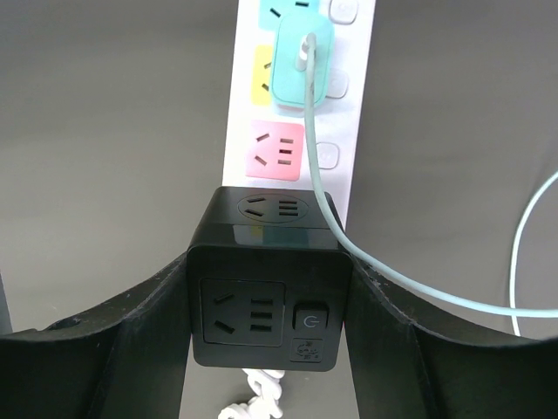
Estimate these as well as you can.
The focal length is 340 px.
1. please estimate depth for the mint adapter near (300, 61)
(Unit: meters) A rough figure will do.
0.15 m.
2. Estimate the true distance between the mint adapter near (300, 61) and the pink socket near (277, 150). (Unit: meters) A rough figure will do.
0.06 m.
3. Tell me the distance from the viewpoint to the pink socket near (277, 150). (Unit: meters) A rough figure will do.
0.20 m.
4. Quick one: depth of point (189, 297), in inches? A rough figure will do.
5 in.
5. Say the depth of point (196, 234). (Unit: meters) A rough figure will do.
0.13 m.
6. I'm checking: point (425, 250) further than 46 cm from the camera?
No.
